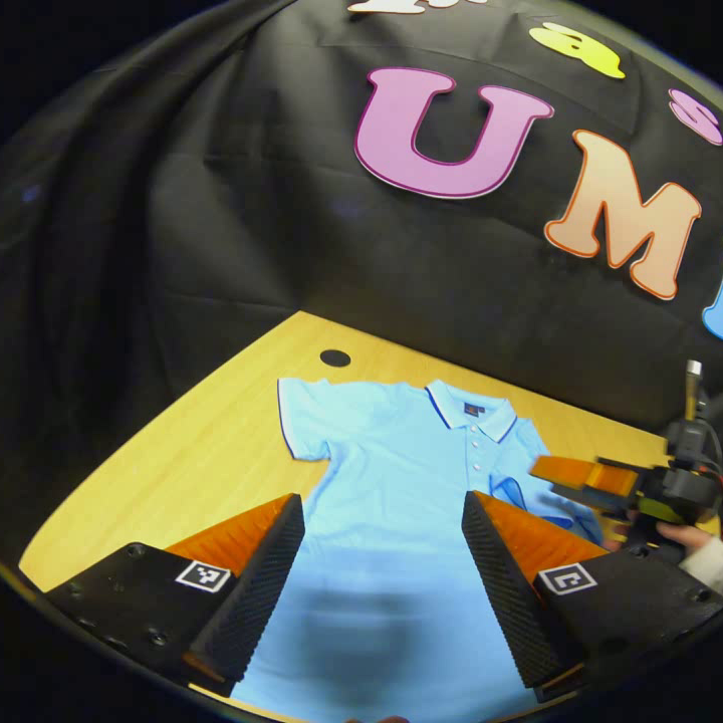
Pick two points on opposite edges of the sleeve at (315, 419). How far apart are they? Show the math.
Actual span ≈ 12.1 cm
Edges: (280, 419), (373, 419)
Span in the image = 373 − 280 = 93 px
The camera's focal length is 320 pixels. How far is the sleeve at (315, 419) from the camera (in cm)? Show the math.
Distance from the camera = focal length × actual span / span in the image = 320 × 12.1 / 93 = 41.6 cm
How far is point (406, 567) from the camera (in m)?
0.244
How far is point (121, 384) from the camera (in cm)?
55.8
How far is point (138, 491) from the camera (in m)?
0.217
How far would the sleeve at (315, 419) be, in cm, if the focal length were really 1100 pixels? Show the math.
Distance from the camera = focal length × actual span / span in the image = 1100 × 12.1 / 93 = 143.1 cm
